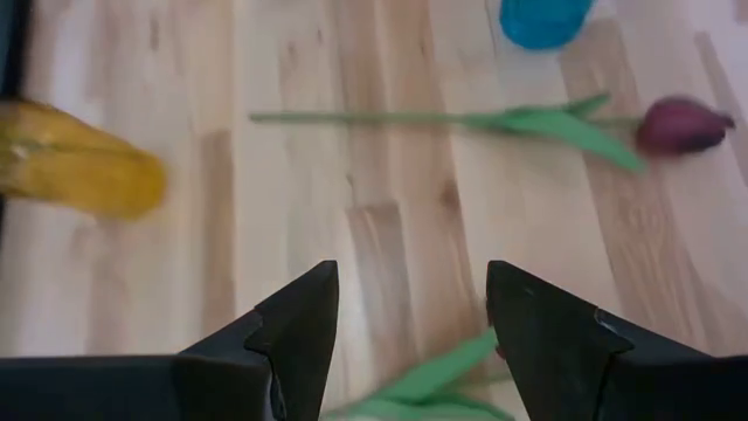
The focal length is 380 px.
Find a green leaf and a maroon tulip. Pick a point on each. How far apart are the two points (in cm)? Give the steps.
Green leaf: at (434, 377), depth ≈ 24.6 cm
Maroon tulip: at (684, 124), depth ≈ 22.8 cm
Offset in the image plane ≈ 22.0 cm
Depth offset = 24.6 - 22.8 = 1.8 cm
Distance = √(offset in the image plane² + depth offset²) = √(22.0² + 1.8²) = 22.1 cm
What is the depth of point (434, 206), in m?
0.270
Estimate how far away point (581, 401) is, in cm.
6.5
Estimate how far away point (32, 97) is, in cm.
36.1
